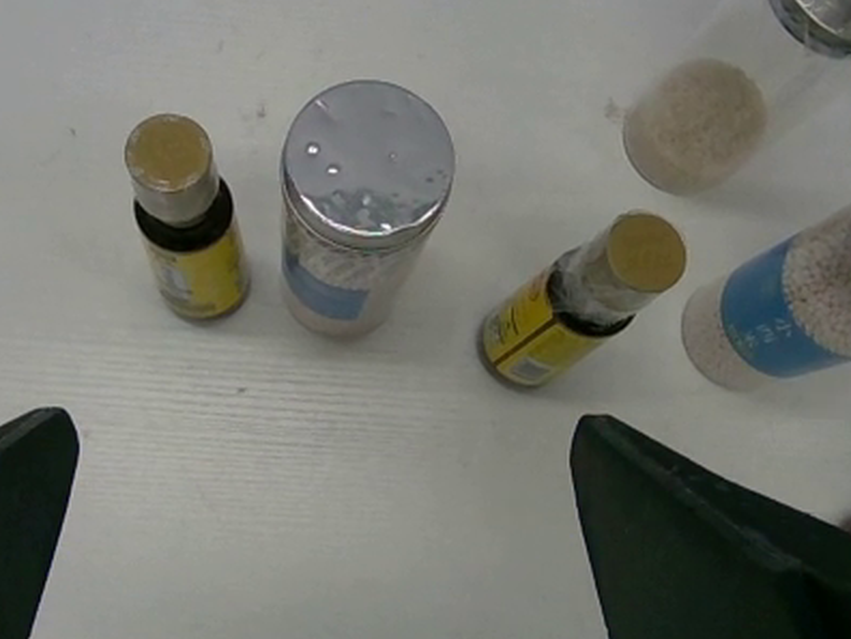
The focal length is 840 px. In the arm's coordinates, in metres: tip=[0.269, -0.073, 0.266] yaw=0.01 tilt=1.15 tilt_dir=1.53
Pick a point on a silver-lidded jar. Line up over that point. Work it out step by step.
Silver-lidded jar: at (370, 147)
Going straight down, the gripper lands at: (280, 510)
Gap right in the picture ≈ 0.022 m
Gap up in the picture ≈ 0.107 m
Picture right, in the arm's axes = (cos(yaw), sin(yaw)) = (cos(0.01), sin(0.01)) = (1.000, 0.010)
Picture up, in the arm's axes = (-sin(yaw), cos(yaw)) = (-0.010, 1.000)
Move = gap right × picture right + gap up × picture up = 0.022 × (1.000, 0.010) + 0.107 × (-0.010, 1.000) = (0.021, 0.107) m
Target = tip + move = (0.269, -0.073) + (0.021, 0.107) = (0.290, 0.034) m
Distance to move = √(0.021² + 0.107²) = 0.109 m
Lined up to begin with (within 0.02 m)? 0.109 ≥ 0.02, so no
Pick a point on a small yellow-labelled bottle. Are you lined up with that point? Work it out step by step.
Small yellow-labelled bottle: at (183, 205)
Going straight down, the gripper lands at: (280, 510)
Gap right in the picture ≈ -0.038 m
Gap up in the picture ≈ 0.088 m
Picture right, in the arm's axes = (cos(yaw), sin(yaw)) = (cos(0.01), sin(0.01)) = (1.000, 0.010)
Picture up, in the arm's axes = (-sin(yaw), cos(yaw)) = (-0.010, 1.000)
Move = gap right × picture right + gap up × picture up = -0.038 × (1.000, 0.010) + 0.088 × (-0.010, 1.000) = (-0.039, 0.088) m
Target = tip + move = (0.269, -0.073) + (-0.039, 0.088) = (0.230, 0.015) m
Distance to move = √((-0.039)² + 0.088²) = 0.096 m
Lined up (within 0.02 m)? 0.096 ≥ 0.02, so no
